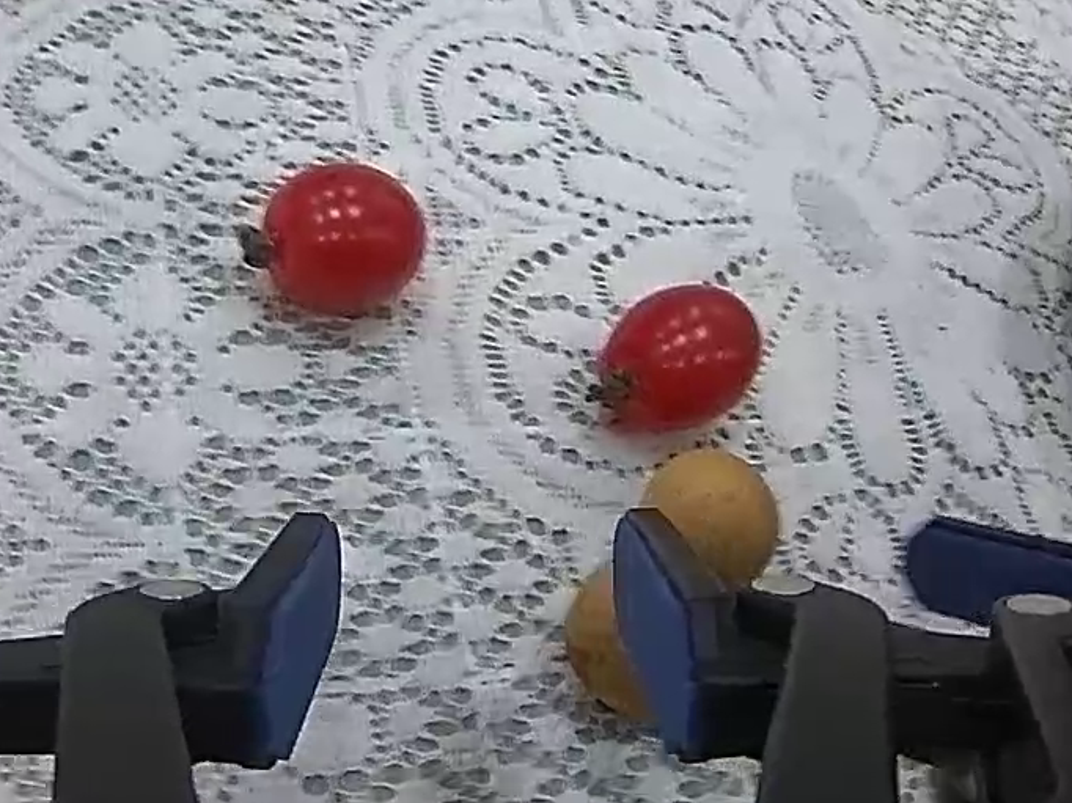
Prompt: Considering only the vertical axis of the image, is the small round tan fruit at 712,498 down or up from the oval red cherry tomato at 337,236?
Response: down

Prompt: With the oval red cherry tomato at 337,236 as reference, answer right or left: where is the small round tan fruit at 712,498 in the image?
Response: right

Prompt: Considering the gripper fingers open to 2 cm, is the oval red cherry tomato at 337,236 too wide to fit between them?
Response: yes

